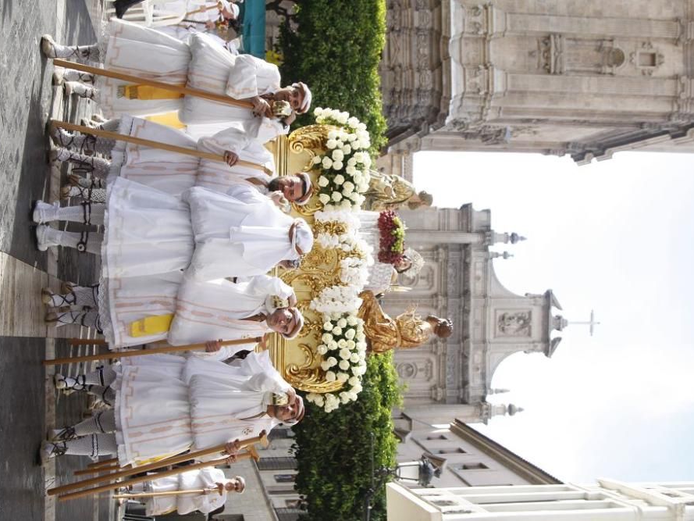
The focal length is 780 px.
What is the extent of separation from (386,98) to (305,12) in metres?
3.77

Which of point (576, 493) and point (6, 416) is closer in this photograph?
point (6, 416)

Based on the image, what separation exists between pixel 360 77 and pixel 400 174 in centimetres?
1345

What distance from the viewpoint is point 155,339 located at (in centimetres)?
835

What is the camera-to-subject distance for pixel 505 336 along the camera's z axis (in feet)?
89.1

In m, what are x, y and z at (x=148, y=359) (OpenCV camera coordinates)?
(-2.19, 1.10, 8.65)

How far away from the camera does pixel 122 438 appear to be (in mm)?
8077

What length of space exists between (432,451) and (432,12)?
50.0 feet

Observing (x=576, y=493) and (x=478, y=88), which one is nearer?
(x=576, y=493)

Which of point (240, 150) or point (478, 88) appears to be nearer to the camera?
point (240, 150)

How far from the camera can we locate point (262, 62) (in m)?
8.90

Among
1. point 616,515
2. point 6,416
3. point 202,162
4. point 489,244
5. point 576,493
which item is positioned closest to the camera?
point 6,416

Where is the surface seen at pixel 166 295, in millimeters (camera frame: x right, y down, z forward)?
(-1883, 367, 8173)

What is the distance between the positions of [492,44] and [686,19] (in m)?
5.61

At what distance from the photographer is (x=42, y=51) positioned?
8.13m

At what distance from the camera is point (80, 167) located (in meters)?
9.01

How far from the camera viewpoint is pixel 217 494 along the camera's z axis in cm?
1573

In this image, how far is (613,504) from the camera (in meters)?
14.4

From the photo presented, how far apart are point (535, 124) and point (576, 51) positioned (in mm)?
2988

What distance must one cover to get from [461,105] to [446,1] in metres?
2.71

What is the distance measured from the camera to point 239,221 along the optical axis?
25.4ft

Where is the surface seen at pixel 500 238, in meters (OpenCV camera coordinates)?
(5.26, -0.75, 26.75)

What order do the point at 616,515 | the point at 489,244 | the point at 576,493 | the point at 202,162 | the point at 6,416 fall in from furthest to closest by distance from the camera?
the point at 489,244 > the point at 576,493 > the point at 616,515 > the point at 202,162 > the point at 6,416
